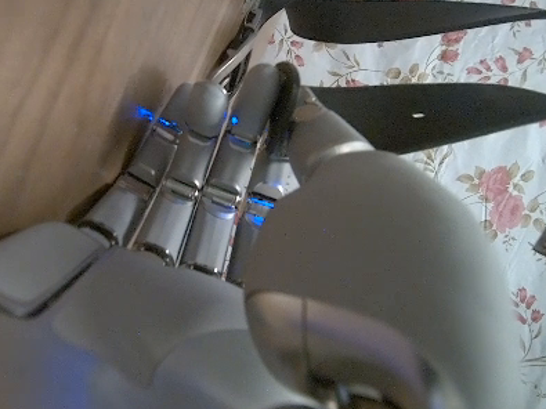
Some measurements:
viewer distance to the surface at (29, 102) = 0.065m.
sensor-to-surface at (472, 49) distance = 0.602m.
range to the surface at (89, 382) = 0.046m.
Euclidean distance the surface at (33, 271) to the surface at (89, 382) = 0.026m.
